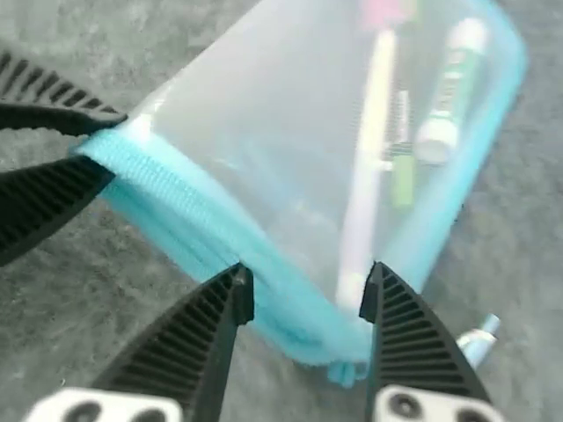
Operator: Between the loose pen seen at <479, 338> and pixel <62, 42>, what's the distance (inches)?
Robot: 9.8 inches
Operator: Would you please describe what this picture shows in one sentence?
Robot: Black ribbed gripper fingers are at a translucent pouch with light blue edges that holds several stationery-like items, above a mottled grey surface.
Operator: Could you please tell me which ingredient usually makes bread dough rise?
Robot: Yeast
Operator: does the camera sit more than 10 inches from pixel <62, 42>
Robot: No
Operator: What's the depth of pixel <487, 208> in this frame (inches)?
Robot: 8.7 inches
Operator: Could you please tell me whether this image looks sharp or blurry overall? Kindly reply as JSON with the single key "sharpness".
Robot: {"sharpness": "blurry"}
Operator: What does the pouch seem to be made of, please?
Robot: Translucent plastic with fabric edging
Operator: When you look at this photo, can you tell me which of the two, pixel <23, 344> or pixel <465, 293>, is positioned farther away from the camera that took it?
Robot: Pixel <465, 293>
